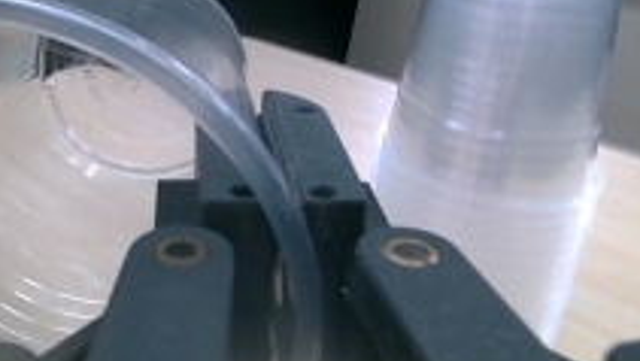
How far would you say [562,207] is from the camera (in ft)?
0.70

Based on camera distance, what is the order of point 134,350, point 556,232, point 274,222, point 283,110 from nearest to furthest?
1. point 134,350
2. point 274,222
3. point 283,110
4. point 556,232

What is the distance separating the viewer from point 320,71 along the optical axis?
60.5 cm

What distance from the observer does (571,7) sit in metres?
0.19

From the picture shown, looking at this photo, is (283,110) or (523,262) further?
(523,262)

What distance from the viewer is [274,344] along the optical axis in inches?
3.38

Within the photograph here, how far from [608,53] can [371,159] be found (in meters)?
0.25

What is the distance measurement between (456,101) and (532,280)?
61mm

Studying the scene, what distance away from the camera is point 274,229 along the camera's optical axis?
81 mm

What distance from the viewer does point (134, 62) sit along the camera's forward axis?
3.00 inches

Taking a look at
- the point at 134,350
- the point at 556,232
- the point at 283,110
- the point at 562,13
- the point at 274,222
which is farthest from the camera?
the point at 556,232

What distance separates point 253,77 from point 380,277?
0.52m

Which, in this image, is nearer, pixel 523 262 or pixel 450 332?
pixel 450 332

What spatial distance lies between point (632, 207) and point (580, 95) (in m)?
0.26

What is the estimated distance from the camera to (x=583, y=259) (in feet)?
1.21

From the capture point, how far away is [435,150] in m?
0.21

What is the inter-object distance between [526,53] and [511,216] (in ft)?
0.16

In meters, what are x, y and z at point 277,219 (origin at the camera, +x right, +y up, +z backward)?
(-0.005, -0.005, -0.080)

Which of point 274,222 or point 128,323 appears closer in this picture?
point 128,323

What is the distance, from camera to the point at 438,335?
0.06 metres

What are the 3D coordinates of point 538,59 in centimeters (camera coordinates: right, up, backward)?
(5.9, 3.4, -19.4)

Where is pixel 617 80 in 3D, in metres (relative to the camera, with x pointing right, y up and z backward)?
(0.612, 0.217, -1.504)

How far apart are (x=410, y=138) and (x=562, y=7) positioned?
58mm
